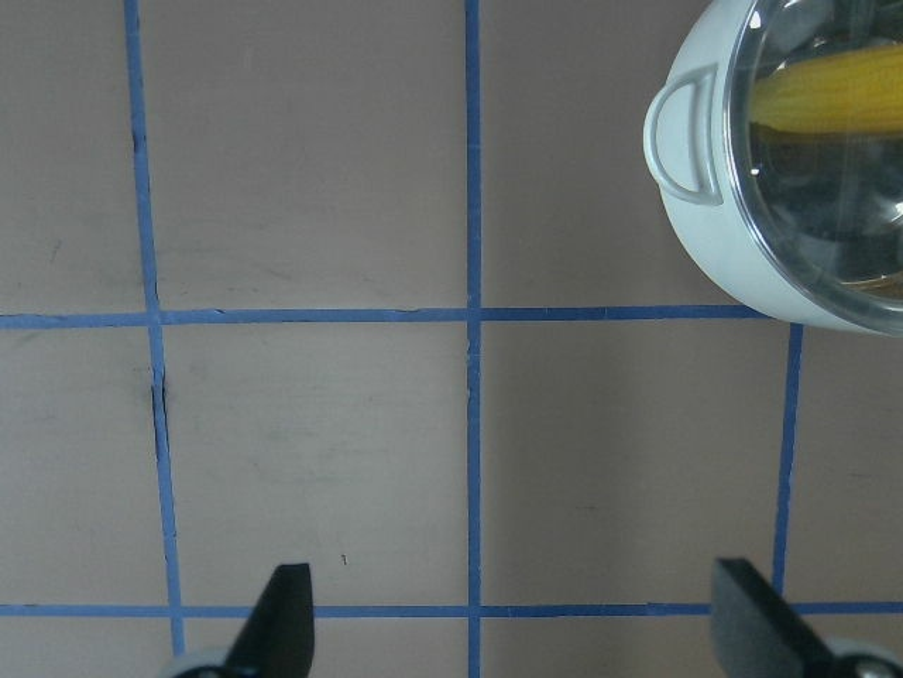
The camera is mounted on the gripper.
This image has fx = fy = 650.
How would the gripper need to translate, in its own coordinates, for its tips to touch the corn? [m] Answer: That's 0.214 m right, 0.177 m up and 0.233 m forward.
